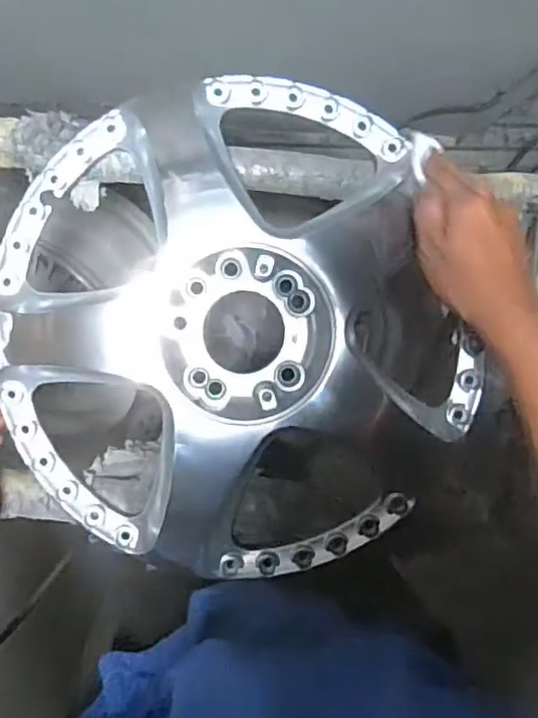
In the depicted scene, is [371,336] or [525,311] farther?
[371,336]

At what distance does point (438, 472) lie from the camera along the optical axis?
631 millimetres

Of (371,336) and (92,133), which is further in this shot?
(371,336)

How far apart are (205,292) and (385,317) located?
50.4 cm

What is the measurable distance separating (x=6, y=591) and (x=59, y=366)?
45.3 centimetres

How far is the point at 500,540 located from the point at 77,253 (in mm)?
613

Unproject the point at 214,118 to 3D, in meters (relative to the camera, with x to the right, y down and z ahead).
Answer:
(-0.047, -0.204, 0.512)

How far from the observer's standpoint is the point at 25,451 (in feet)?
1.73

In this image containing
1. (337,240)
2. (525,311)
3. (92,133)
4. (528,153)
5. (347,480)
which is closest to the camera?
(525,311)

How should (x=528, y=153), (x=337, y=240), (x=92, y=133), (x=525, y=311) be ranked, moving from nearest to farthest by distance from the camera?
1. (x=525, y=311)
2. (x=92, y=133)
3. (x=337, y=240)
4. (x=528, y=153)

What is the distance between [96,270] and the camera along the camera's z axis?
2.743ft

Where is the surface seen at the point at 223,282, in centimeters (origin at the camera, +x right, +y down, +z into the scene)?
(-4.1, -6.8, 53.7)

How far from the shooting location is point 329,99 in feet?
1.74

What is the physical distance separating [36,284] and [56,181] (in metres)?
0.40

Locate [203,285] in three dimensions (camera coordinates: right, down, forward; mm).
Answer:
(-59, -66, 540)

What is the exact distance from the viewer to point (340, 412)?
55.3 cm

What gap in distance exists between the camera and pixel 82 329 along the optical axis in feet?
1.84

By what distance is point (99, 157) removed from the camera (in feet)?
1.72

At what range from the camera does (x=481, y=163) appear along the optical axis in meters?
1.27

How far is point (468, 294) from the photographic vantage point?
0.46 meters

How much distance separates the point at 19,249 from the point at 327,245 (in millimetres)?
568

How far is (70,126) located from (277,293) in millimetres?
235
